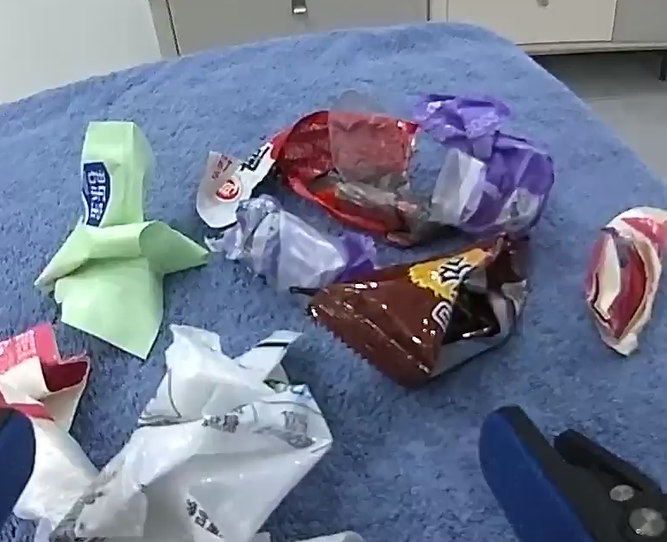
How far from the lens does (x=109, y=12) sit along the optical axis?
1169mm

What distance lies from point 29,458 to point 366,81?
13.09 inches

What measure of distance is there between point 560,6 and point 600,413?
52.92 inches

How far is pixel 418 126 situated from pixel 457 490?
167mm

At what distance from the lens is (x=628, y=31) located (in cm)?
127.0

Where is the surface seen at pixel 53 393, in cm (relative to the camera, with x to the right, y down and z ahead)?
(-10.0, 4.6, 16.8)

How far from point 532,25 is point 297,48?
1073 millimetres

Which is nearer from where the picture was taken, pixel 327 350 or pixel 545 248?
pixel 327 350

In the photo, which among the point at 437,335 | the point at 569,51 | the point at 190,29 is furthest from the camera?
the point at 569,51

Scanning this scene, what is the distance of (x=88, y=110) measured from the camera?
36.5 centimetres

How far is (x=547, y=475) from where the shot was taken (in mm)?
86

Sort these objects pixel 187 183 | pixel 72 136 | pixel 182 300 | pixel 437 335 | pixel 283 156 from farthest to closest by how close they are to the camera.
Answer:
pixel 72 136 → pixel 187 183 → pixel 283 156 → pixel 182 300 → pixel 437 335

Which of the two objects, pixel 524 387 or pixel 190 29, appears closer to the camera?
pixel 524 387

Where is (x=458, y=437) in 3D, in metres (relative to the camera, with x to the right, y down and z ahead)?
(0.045, 0.058, 0.177)

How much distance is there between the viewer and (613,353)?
0.643 ft

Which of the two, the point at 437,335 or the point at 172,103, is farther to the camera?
the point at 172,103

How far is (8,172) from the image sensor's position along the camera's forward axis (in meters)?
0.316

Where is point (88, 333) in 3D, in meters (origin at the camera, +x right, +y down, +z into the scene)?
(-0.107, 0.028, 0.214)

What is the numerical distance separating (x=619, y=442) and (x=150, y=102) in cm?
36.1

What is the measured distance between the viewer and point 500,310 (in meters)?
0.198

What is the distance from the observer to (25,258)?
0.825ft

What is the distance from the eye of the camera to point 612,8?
47.46 inches
